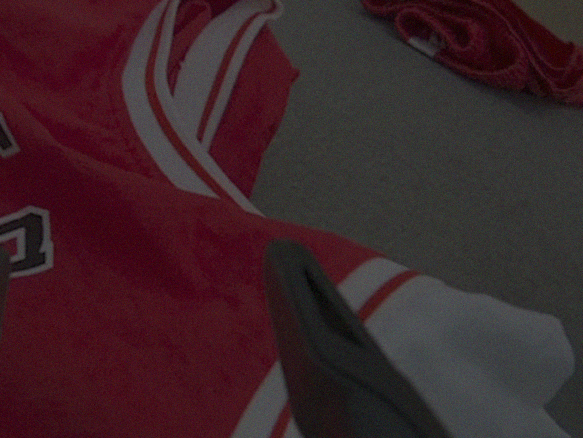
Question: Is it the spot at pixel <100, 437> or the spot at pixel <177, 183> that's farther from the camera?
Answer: The spot at pixel <177, 183>.

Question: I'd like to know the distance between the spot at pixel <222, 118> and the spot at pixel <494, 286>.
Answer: 0.134 metres.

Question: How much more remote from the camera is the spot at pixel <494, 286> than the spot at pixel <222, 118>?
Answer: 0.057 metres.

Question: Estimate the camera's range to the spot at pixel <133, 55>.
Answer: 0.217 metres.

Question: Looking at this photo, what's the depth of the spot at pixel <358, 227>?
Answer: 0.279 metres.

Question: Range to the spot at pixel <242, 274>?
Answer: 0.188 metres.

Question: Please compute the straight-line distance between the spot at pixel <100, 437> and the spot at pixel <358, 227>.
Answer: 0.155 metres.

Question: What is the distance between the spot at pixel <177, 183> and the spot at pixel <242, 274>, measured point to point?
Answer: 0.035 metres.

